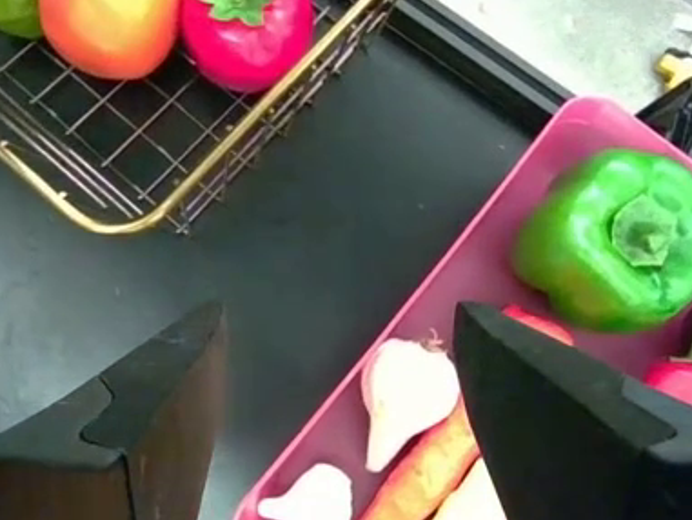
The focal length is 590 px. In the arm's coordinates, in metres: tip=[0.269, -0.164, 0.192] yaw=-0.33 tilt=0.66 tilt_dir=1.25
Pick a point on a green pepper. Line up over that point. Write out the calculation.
Green pepper: at (618, 242)
Going straight down, the gripper lands at: (322, 388)
Offset right in the picture ~ 0.122 m
Offset up in the picture ~ 0.054 m
Picture right, in the arm's axes = (cos(yaw), sin(yaw)) = (cos(-0.33), sin(-0.33)) = (0.946, -0.324)
Picture up, in the arm's axes = (-sin(yaw), cos(yaw)) = (0.324, 0.946)
Move = offset right * picture right + offset up * picture up = 0.122 * (0.946, -0.324) + 0.054 * (0.324, 0.946) = (0.133, 0.012) m
Target = tip + move = (0.269, -0.164) + (0.133, 0.012) = (0.402, -0.152) m
Distance to move = sqrt(0.133**2 + 0.012**2) = 0.134 m
Lined up to begin with (within 0.02 m)? 0.134 >= 0.02, so no
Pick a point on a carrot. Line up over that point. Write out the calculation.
Carrot: at (424, 479)
Going straight down, the gripper lands at: (322, 388)
Offset right in the picture ~ 0.045 m
Offset up in the picture ~ -0.041 m
Picture right, in the arm's axes = (cos(yaw), sin(yaw)) = (cos(-0.33), sin(-0.33)) = (0.946, -0.324)
Picture up, in the arm's axes = (-sin(yaw), cos(yaw)) = (0.324, 0.946)
Move = offset right * picture right + offset up * picture up = 0.045 * (0.946, -0.324) + (-0.041) * (0.324, 0.946) = (0.029, -0.053) m
Target = tip + move = (0.269, -0.164) + (0.029, -0.053) = (0.298, -0.217) m
Distance to move = sqrt(0.029**2 + (-0.053)**2) = 0.060 m
Lined up to begin with (within 0.02 m)? 0.060 >= 0.02, so no
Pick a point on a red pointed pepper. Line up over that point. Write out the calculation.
Red pointed pepper: at (683, 375)
Going straight down, the gripper lands at: (322, 388)
Offset right in the picture ~ 0.154 m
Offset up in the picture ~ 0.002 m
Picture right, in the arm's axes = (cos(yaw), sin(yaw)) = (cos(-0.33), sin(-0.33)) = (0.946, -0.324)
Picture up, in the arm's axes = (-sin(yaw), cos(yaw)) = (0.324, 0.946)
Move = offset right * picture right + offset up * picture up = 0.154 * (0.946, -0.324) + 0.002 * (0.324, 0.946) = (0.146, -0.048) m
Target = tip + move = (0.269, -0.164) + (0.146, -0.048) = (0.415, -0.212) m
Distance to move = sqrt(0.146**2 + (-0.048)**2) = 0.154 m
Lined up to begin with (within 0.02 m)? 0.154 >= 0.02, so no
